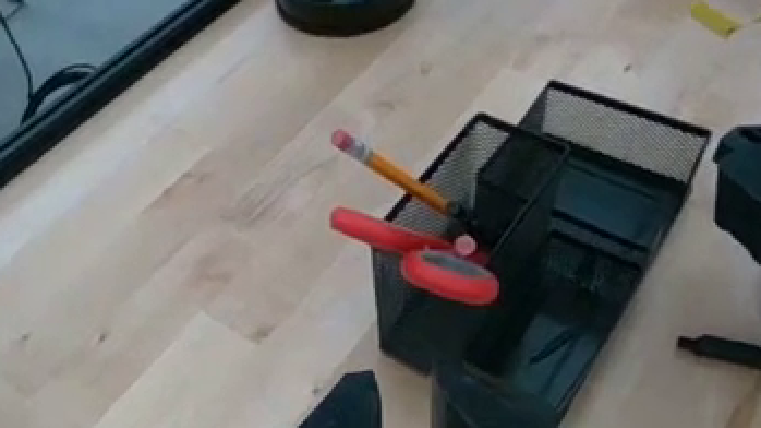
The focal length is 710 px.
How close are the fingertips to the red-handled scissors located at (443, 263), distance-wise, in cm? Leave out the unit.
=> 16.0
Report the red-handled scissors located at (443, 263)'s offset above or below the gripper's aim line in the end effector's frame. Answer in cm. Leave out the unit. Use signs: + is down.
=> 3.3
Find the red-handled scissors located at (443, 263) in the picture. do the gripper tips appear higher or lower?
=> lower
